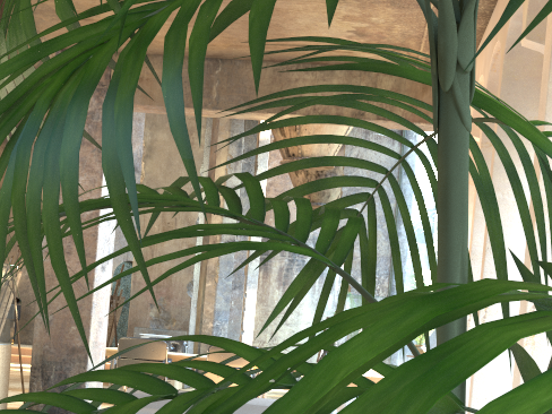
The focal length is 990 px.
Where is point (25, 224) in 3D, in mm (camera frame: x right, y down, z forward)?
(-164, 12, 655)

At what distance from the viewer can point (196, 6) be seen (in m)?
0.66

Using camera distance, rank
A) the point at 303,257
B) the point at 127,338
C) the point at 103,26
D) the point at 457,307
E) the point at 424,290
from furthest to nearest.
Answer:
the point at 303,257
the point at 127,338
the point at 103,26
the point at 424,290
the point at 457,307

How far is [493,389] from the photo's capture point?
7.18 metres

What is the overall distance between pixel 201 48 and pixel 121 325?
80.6 ft

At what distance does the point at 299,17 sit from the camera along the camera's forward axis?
9119 mm

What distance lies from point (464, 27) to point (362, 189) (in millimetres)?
16169

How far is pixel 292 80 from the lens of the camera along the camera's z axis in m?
10.5

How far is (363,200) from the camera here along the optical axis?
49.5 inches

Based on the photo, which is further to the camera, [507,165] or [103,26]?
[507,165]

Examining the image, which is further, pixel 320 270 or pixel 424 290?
pixel 320 270

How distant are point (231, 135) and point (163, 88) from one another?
636 inches

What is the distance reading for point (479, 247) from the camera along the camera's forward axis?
8.29 metres

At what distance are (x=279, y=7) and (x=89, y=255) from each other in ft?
11.0

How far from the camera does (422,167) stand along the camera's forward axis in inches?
1819

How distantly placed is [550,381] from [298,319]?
23397mm

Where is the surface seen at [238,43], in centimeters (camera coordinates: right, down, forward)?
(-37, -156, 1005)

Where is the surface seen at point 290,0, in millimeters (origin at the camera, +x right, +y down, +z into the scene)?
(115, -1692, 8703)

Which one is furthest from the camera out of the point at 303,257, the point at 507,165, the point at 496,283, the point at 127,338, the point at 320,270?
the point at 303,257

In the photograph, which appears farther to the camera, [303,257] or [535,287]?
[303,257]

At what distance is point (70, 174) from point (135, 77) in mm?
73

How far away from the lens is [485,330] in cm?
36

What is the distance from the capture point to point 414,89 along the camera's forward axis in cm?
1042
